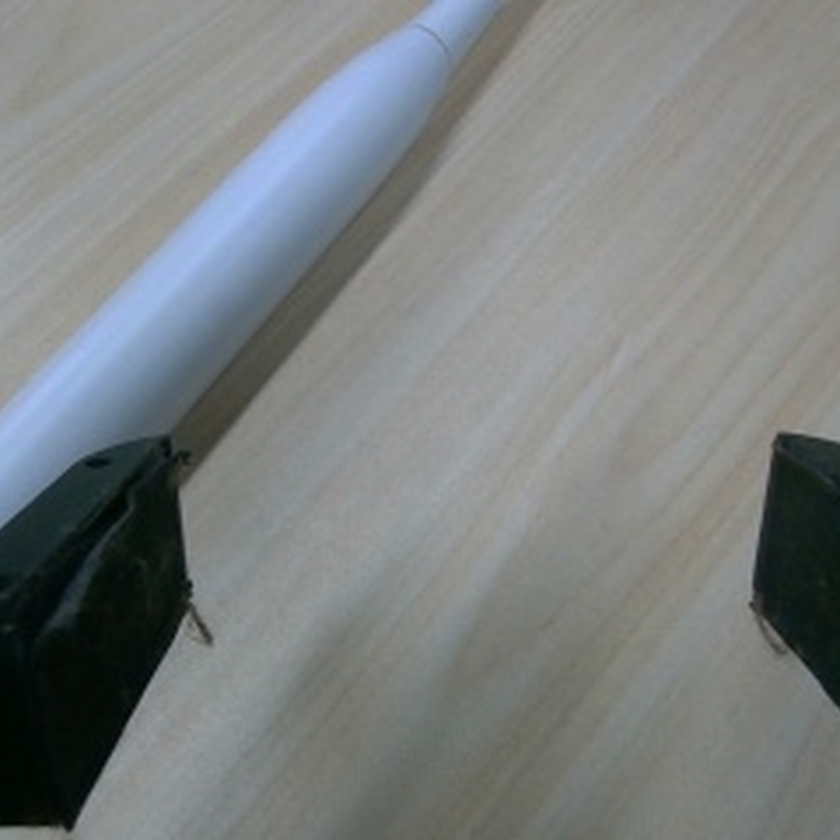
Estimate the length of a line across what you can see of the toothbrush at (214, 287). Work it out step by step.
True size ≈ 2.4 cm
Edge pixels: (167, 242), (255, 327)
Size in pixels = sqrt((255 - 167)^2 + (327 - 242)^2) = 122 px
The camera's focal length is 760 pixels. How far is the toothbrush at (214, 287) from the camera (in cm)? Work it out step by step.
Depth = focal length * true size / size in pixels = 760 * 2.4 / 122 = 15.0 cm
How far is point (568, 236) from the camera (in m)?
0.17
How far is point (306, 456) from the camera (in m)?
0.15
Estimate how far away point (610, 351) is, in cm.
15.4
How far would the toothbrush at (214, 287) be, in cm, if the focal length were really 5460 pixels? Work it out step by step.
Depth = focal length * true size / size in pixels = 5460 * 2.4 / 122 = 107.4 cm
